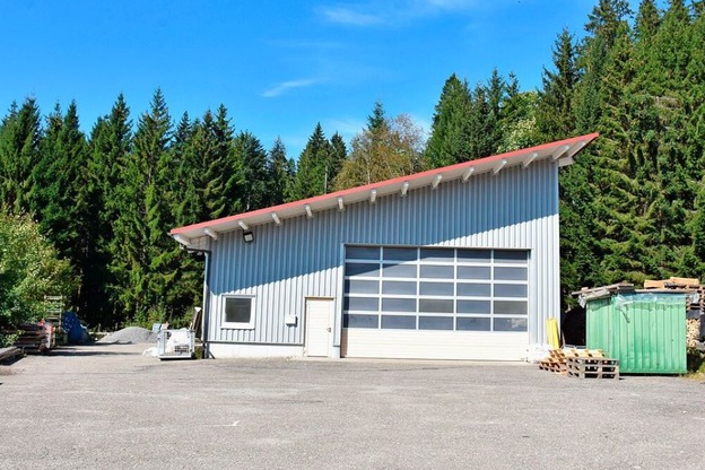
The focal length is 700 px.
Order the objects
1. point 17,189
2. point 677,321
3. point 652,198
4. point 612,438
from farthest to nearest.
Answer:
point 17,189 → point 652,198 → point 677,321 → point 612,438

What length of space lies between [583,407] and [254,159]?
2403 inches

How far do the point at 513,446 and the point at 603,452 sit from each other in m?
0.98

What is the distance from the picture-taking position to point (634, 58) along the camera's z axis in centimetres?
3829

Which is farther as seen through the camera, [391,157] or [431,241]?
[391,157]

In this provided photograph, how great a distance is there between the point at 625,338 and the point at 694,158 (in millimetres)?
17663

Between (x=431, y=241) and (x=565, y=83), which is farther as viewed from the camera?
(x=565, y=83)

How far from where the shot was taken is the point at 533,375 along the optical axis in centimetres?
1727

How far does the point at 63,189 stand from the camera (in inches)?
1828

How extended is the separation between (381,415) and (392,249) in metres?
12.5

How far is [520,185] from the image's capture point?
22.6m

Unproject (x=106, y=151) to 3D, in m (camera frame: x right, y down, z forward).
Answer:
(-18.36, -6.20, 52.56)

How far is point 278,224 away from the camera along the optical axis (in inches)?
870

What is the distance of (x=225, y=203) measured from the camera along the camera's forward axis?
47.8m

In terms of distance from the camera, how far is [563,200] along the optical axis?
125 feet

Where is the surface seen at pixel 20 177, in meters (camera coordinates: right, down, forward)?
(-21.32, -3.67, 45.26)

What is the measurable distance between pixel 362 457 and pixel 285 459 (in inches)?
31.7

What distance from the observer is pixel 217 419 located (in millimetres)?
9576

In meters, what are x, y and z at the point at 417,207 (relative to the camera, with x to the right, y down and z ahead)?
(2.08, -0.89, 22.48)

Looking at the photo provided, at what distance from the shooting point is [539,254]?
881 inches

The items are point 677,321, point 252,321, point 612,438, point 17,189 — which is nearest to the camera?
point 612,438

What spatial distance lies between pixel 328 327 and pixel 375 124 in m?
51.0

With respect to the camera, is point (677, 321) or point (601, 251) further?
point (601, 251)
